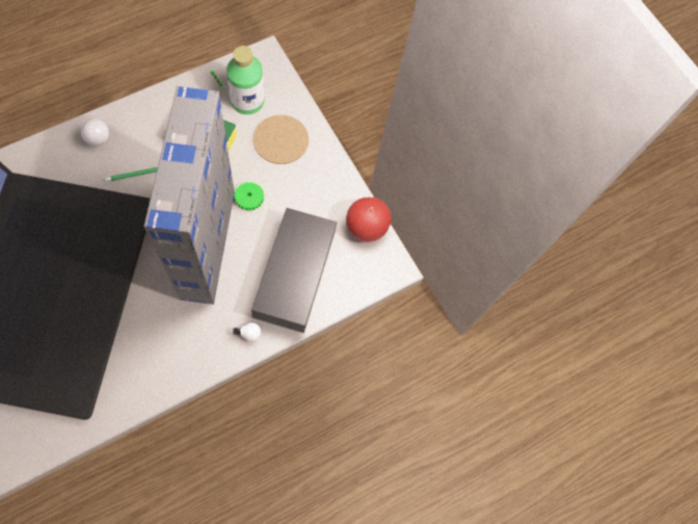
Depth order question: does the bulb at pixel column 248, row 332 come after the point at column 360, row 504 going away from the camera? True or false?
False.
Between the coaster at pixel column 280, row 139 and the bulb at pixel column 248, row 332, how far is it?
33.5 cm.
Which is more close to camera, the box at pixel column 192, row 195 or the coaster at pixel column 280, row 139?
The box.
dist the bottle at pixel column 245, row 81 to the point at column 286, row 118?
10.8 cm.
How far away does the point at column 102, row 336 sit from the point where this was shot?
98.4 cm.
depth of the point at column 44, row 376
95.7 cm.
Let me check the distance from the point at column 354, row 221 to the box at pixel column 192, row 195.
31.7 cm.
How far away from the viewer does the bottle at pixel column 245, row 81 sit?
106.2 cm.
